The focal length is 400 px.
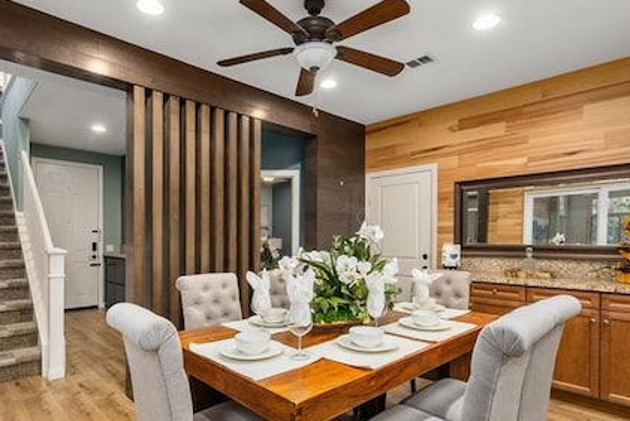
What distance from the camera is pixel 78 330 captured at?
4695 mm

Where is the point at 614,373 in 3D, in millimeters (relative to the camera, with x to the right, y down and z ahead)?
(2069, 1148, 2855)

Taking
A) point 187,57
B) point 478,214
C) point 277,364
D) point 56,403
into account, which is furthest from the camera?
point 478,214

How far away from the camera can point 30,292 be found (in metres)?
3.64

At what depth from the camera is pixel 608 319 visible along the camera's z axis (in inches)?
115

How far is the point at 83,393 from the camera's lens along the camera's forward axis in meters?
2.85

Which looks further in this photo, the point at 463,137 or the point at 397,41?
the point at 463,137

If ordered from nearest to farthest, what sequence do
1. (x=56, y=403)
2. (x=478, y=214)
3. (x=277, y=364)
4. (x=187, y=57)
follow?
1. (x=277, y=364)
2. (x=56, y=403)
3. (x=187, y=57)
4. (x=478, y=214)

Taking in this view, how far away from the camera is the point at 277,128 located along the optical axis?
4149 mm

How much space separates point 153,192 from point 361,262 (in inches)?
71.9

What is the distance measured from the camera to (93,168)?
247 inches

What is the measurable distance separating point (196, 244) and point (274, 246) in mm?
2834

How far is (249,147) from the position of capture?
3770 mm

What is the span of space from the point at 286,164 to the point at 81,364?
10.3 ft

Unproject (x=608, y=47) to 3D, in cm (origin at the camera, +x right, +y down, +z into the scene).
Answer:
(215, -119, 323)

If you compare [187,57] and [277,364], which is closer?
[277,364]

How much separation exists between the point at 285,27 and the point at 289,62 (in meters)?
1.22

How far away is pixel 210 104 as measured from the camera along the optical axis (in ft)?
11.4

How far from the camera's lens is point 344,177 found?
4.79 meters

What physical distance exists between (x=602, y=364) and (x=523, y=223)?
4.58 ft

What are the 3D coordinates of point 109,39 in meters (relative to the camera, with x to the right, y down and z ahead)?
(-1.48, -1.21, 2.86)

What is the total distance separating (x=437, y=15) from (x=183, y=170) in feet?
7.11
